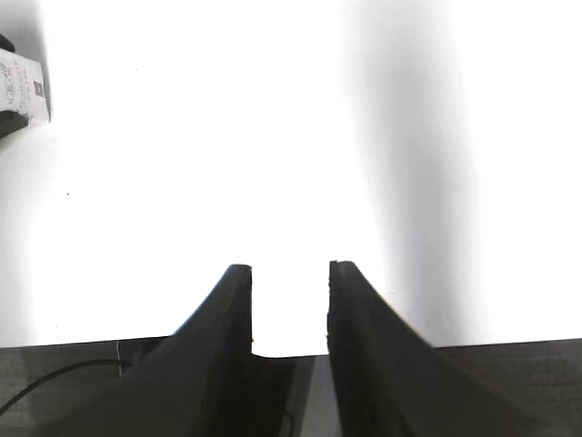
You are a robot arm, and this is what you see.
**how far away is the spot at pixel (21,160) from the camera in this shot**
around 38.3 cm

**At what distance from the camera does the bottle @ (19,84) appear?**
around 33.6 cm

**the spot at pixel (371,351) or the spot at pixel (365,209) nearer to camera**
the spot at pixel (371,351)

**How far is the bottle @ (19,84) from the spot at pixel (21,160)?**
around 7.3 cm

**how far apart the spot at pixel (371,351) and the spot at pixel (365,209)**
around 27.2 cm

